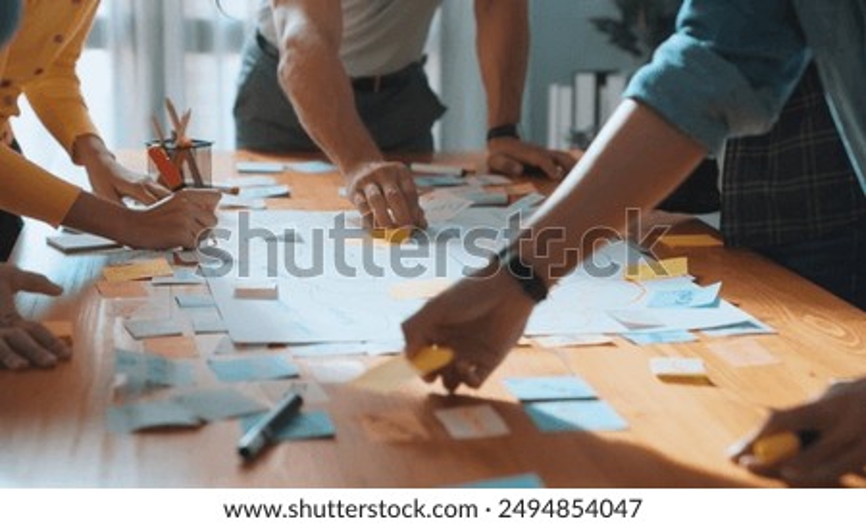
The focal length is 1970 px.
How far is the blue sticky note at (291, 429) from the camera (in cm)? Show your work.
Opposite edges: (240, 429), (333, 423)
True size ≈ 8.4 cm
Size in the image = √((333 − 240)² + (429 − 423)²) = 93 px
Depth = focal length × true size ÷ size in the image = 1970 × 8.4 ÷ 93 = 177.9 cm
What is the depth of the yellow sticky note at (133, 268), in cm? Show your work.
Opposite edges: (102, 273), (171, 266)
True size ≈ 8.1 cm
Size in the image = √((171 − 102)² + (273 − 266)²) = 69 px
Depth = focal length × true size ÷ size in the image = 1970 × 8.1 ÷ 69 = 231.3 cm
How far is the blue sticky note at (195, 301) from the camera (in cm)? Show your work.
Opposite edges: (176, 301), (214, 301)
True size ≈ 4.1 cm
Size in the image = 214 − 176 = 38 px
Depth = focal length × true size ÷ size in the image = 1970 × 4.1 ÷ 38 = 212.6 cm
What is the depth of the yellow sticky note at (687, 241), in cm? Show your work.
Opposite edges: (660, 240), (721, 240)
True size ≈ 7.8 cm
Size in the image = 721 − 660 = 61 px
Depth = focal length × true size ÷ size in the image = 1970 × 7.8 ÷ 61 = 251.9 cm
